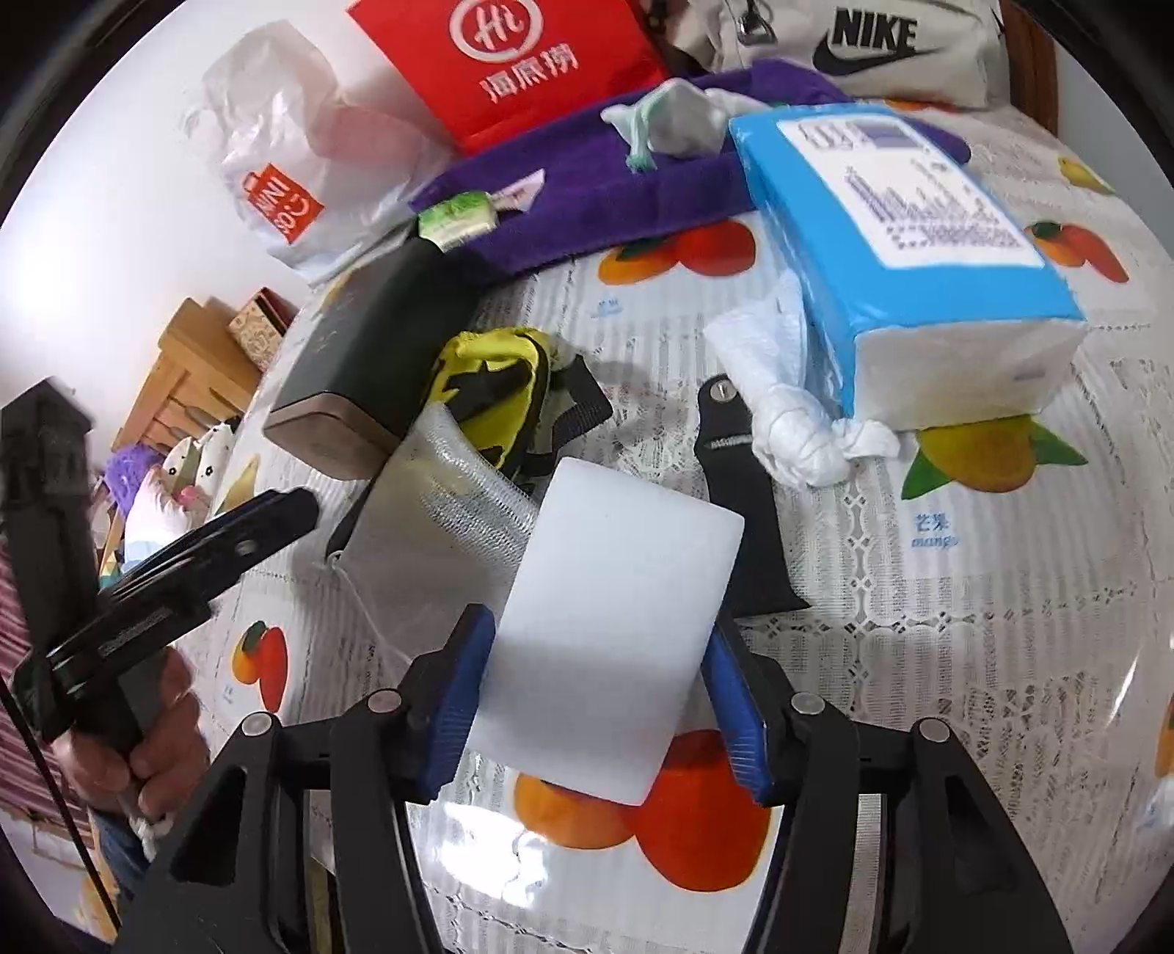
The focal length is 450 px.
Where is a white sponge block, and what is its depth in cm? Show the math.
Pixel: (608, 646)
Edge pixels: (507, 600), (699, 666)
Span in pixels = sqrt((699 - 507)**2 + (666 - 600)**2) = 203 px
Real span ~ 4.9 cm
Distance from the camera = focal length * real span / span in pixels = 450 * 4.9 / 203 = 10.9 cm
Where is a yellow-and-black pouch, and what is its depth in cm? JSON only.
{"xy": [499, 396], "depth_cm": 18.1}
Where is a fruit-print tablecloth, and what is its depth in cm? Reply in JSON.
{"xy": [954, 587], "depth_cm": 10.2}
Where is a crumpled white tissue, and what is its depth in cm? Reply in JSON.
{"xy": [793, 425], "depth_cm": 12.4}
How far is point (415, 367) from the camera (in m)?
0.206
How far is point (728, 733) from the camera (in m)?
0.084
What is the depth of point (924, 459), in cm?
12.1
